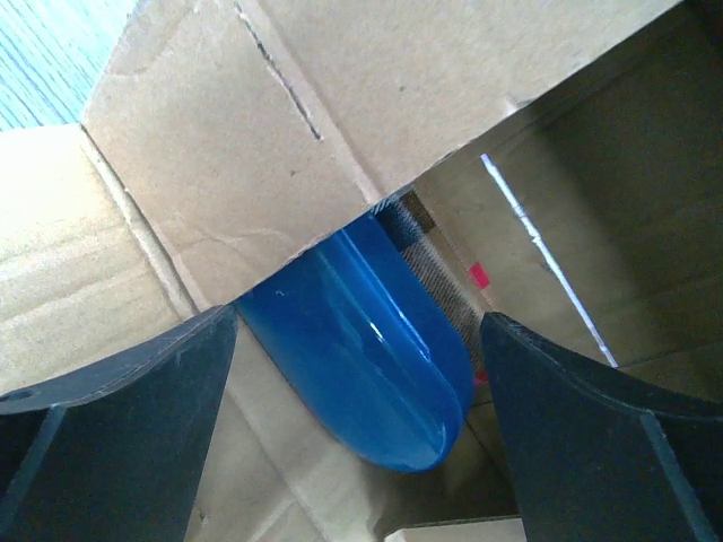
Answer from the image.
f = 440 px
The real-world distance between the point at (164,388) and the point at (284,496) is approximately 10.0 centimetres.
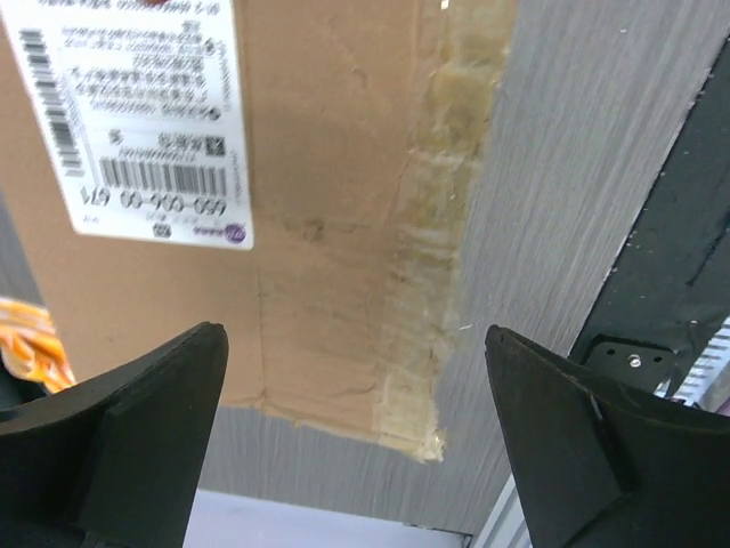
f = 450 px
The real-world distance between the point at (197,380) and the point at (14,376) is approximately 45.1 centimetres.
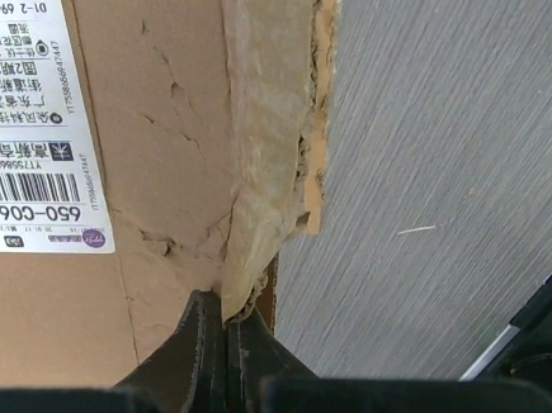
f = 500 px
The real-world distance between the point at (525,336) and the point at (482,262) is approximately 7.7 centimetres.
